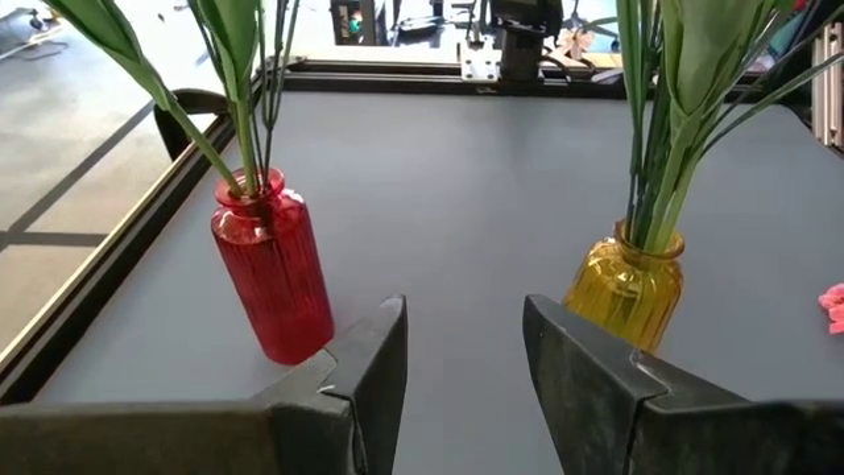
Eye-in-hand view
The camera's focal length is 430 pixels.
### If tape were laid horizontally from the left edge of the picture, which would it reach only using more tape, the red vase at column 261, row 230 or the yellow vase at column 625, row 289?
the yellow vase

### Passing an item from the spot of the red vase at column 261, row 230 to the spot of the yellow vase at column 625, row 289, which image direction does it move: right or left?
right

